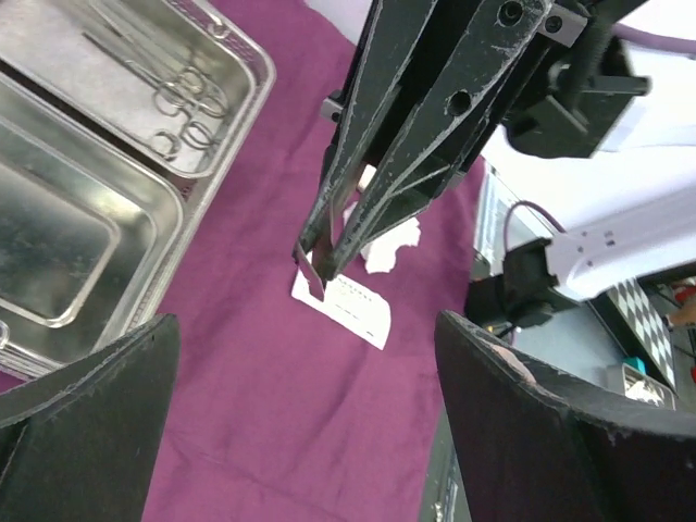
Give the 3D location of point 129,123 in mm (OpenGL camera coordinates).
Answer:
(-190, 120, -395)

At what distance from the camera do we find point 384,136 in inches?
7.55

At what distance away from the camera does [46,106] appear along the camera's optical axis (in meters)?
0.31

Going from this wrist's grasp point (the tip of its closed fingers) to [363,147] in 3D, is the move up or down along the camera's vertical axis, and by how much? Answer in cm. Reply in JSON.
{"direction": "up", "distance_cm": 6.3}

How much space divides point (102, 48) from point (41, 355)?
27.2 centimetres

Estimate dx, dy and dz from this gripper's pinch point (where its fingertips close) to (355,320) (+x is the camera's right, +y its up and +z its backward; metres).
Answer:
(0.020, -0.044, -0.353)

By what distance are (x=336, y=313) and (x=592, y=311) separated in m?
0.60

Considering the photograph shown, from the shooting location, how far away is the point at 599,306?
2.865ft

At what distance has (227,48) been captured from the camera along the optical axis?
43.8 centimetres

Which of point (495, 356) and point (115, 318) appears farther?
point (115, 318)

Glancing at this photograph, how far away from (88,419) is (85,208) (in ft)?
1.03

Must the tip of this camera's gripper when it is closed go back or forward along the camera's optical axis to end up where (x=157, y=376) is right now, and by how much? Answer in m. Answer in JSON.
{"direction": "back", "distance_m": 0.027}

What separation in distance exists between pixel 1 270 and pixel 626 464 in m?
0.36

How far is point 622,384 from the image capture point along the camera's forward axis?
82.6 centimetres

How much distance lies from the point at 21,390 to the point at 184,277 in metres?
0.32

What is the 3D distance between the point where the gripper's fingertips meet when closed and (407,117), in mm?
88

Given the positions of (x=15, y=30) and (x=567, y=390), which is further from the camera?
(x=15, y=30)

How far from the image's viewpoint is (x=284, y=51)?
0.57 m

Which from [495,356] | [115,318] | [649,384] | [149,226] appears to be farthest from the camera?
[649,384]

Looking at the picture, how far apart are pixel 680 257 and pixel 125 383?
1.631 ft

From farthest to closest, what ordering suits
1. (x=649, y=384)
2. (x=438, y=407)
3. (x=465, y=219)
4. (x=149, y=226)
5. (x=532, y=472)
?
(x=649, y=384), (x=465, y=219), (x=438, y=407), (x=149, y=226), (x=532, y=472)

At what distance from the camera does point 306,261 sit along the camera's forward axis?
184 mm

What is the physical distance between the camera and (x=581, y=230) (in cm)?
51.7

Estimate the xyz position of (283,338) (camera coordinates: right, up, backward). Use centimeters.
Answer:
(-6.2, -7.3, -43.7)

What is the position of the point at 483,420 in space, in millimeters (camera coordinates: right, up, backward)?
(30, -36, -108)

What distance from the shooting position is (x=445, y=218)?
2.204 ft
